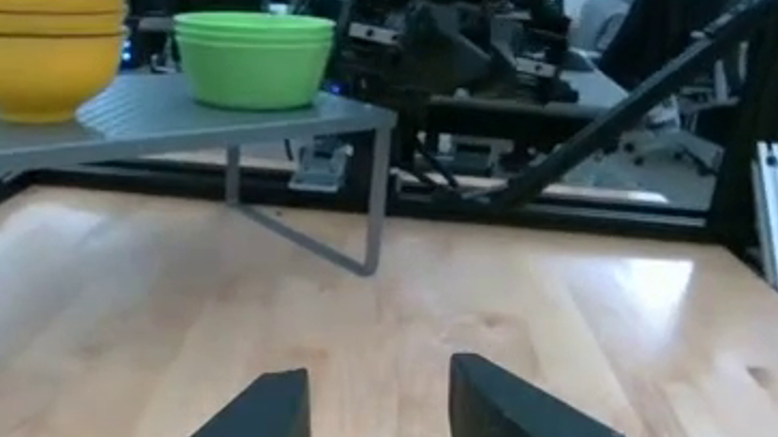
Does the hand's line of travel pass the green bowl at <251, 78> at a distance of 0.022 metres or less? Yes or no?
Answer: No.
